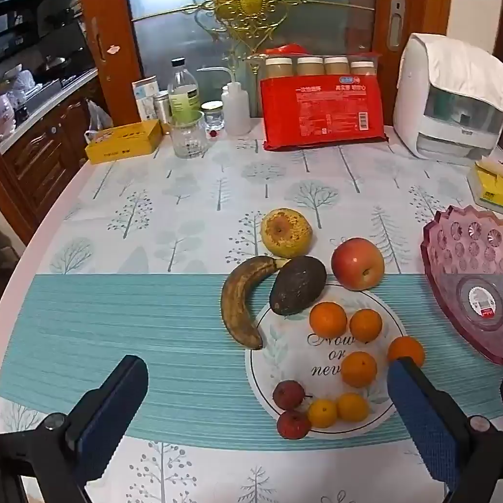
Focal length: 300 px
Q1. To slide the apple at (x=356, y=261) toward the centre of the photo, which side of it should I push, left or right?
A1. Right

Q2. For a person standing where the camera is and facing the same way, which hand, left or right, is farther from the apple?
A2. Left

